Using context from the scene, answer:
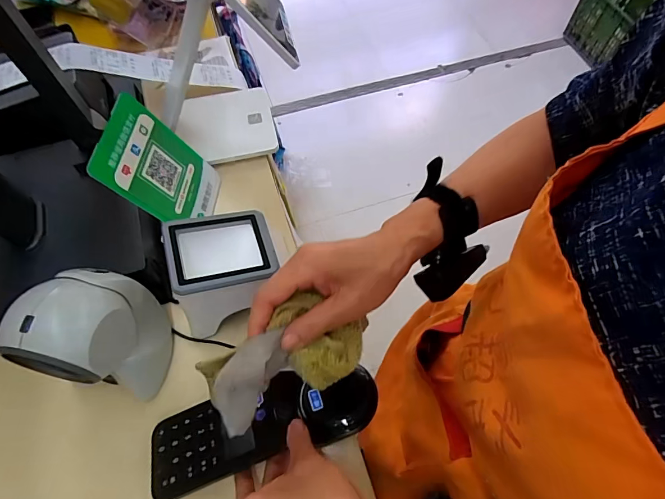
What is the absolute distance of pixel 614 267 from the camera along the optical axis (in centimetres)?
17.1

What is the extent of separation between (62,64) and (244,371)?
52.5 cm

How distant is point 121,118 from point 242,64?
91.6cm

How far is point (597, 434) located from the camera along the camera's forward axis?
0.168 meters

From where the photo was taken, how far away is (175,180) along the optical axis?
474 millimetres

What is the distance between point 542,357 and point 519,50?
209.2cm

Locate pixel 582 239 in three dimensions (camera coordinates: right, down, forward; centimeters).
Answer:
(12.7, -0.5, 19.3)

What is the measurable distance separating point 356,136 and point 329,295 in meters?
1.692

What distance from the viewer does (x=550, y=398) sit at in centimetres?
19.7

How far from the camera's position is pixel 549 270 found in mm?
197

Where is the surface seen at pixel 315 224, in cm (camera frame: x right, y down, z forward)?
(-6.4, -9.6, 149.9)

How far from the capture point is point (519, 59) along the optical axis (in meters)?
1.855

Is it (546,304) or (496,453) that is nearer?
(546,304)

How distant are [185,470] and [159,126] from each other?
369 mm

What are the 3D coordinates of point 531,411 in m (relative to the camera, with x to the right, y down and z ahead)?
(0.110, 0.090, 0.212)

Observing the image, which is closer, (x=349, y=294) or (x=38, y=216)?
(x=349, y=294)

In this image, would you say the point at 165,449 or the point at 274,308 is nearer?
the point at 274,308

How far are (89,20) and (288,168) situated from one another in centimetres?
78.3

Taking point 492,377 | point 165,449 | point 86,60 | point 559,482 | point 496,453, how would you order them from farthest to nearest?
point 86,60 > point 165,449 > point 492,377 > point 496,453 > point 559,482

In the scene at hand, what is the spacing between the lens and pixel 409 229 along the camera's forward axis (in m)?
0.306

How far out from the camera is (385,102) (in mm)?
1821

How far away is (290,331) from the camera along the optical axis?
0.962 feet

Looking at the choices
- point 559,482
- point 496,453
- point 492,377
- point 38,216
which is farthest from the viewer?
point 38,216
